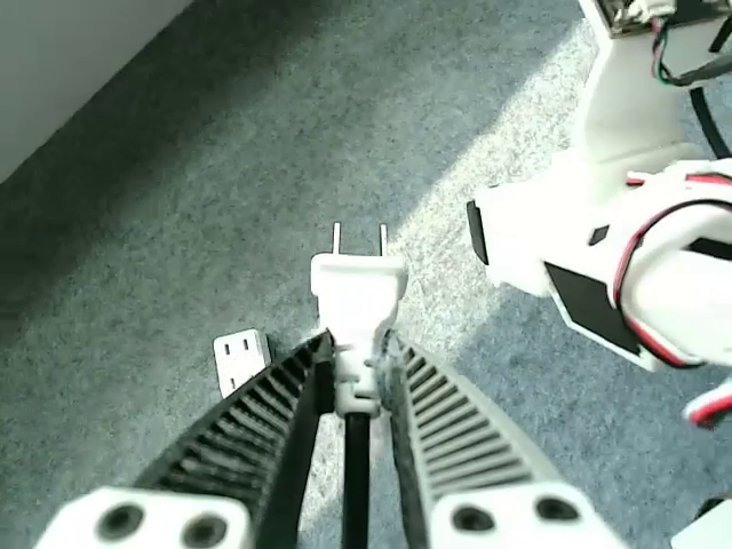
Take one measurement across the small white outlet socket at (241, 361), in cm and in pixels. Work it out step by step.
Physical span: about 3.3 cm
Edges: (216, 367), (270, 356)
Apparent span = sqrt((270 - 216)^2 + (367 - 356)^2) = 55 px
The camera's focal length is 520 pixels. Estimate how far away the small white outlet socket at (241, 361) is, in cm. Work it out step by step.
Depth = focal length * physical span / apparent span = 520 * 3.3 / 55 = 31.2 cm
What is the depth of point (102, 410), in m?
0.341
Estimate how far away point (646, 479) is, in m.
0.294
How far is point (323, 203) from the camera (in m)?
0.368
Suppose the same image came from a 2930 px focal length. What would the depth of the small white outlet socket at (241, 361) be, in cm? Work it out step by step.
Depth = focal length * physical span / apparent span = 2930 * 3.3 / 55 = 175.8 cm
